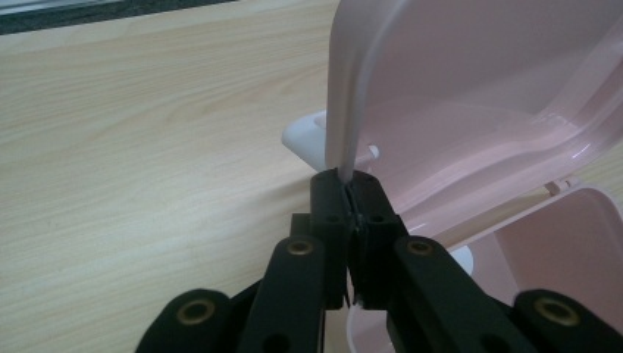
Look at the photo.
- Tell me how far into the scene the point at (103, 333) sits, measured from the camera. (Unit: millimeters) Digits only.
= 263
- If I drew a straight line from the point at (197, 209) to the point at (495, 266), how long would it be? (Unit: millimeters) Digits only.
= 311
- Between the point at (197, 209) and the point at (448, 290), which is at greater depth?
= point at (197, 209)
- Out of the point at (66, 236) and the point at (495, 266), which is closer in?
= point at (66, 236)
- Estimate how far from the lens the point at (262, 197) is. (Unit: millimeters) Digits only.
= 307
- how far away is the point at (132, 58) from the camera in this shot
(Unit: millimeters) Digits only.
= 307
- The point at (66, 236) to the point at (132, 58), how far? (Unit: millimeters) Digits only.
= 173
